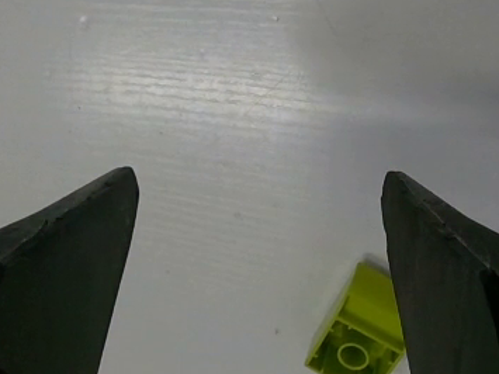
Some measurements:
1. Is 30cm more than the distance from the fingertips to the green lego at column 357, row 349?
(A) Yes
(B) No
A
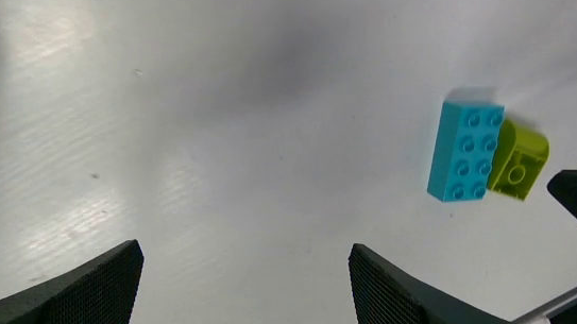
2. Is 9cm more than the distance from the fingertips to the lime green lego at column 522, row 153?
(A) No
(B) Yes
A
